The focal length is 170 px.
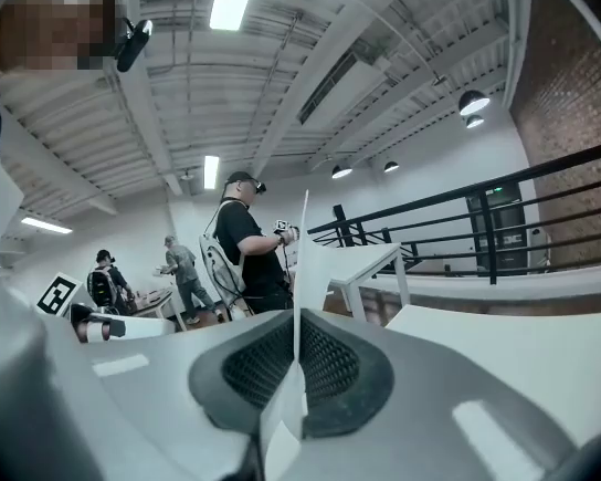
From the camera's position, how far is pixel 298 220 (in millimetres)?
4226

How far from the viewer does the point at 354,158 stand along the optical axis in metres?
4.692

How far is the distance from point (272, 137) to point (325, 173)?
2543 millimetres

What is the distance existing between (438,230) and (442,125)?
2.878 metres

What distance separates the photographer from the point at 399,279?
1.036 meters

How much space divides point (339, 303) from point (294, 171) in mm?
3511

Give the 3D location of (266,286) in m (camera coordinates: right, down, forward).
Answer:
(-0.195, 0.272, 0.947)

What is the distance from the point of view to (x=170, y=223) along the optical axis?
2.971 meters

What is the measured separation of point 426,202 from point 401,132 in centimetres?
353.6

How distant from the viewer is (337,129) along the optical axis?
3095mm

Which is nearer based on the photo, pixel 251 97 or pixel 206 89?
pixel 206 89

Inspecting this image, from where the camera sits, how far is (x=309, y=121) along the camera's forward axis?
2120 mm

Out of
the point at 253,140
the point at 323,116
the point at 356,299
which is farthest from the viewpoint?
the point at 253,140

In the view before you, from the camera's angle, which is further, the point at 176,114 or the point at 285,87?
the point at 285,87

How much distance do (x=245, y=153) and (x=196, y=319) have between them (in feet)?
10.758

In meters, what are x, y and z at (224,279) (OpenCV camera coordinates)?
(-0.432, 0.226, 0.901)

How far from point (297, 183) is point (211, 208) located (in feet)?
7.375

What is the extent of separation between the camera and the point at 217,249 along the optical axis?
3.041 ft

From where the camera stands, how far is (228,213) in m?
0.891

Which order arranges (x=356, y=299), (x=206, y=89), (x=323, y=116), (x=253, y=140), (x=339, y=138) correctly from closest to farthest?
1. (x=356, y=299)
2. (x=206, y=89)
3. (x=323, y=116)
4. (x=253, y=140)
5. (x=339, y=138)

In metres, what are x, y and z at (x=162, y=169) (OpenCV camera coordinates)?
(-2.004, -0.991, 1.875)

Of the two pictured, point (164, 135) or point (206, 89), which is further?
point (164, 135)

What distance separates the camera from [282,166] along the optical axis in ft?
13.346
